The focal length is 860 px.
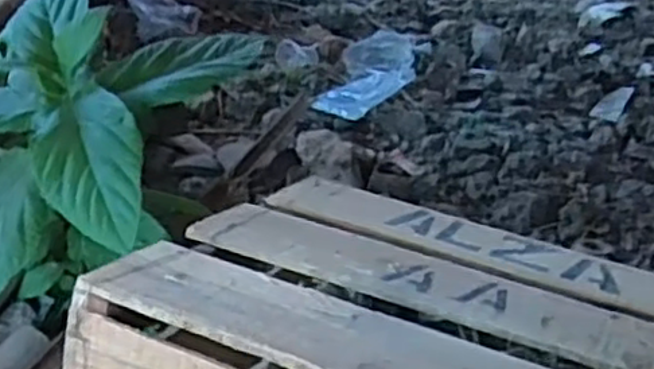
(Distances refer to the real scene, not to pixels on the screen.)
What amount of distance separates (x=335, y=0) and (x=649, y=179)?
0.936m

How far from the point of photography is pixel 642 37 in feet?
7.183

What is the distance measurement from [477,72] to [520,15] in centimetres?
45.2

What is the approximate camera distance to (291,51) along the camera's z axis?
184.5cm

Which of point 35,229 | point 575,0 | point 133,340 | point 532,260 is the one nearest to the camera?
point 133,340

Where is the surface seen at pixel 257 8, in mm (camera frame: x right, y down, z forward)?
(-168, -426, 2091)

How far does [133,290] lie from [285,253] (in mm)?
128

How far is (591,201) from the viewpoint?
1476 millimetres

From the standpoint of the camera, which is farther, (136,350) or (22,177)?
(22,177)

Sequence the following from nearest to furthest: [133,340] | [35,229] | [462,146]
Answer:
[133,340] < [35,229] < [462,146]

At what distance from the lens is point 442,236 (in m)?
0.750

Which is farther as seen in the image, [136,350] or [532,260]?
[532,260]

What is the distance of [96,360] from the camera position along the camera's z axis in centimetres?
57.4

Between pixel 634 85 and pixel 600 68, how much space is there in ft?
0.331

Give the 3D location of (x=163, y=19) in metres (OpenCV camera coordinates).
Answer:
(-0.357, -0.360, 1.880)

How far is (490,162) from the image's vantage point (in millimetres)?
1541

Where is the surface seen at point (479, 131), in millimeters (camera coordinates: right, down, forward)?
(291, -101, 1643)

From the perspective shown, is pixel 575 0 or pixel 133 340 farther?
pixel 575 0

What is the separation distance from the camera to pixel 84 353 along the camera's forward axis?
1.893 feet

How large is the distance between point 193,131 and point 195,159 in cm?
9.5

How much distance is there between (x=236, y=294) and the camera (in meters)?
0.584

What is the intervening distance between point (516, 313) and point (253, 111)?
1.145 metres

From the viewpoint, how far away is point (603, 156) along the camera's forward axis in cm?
161.5
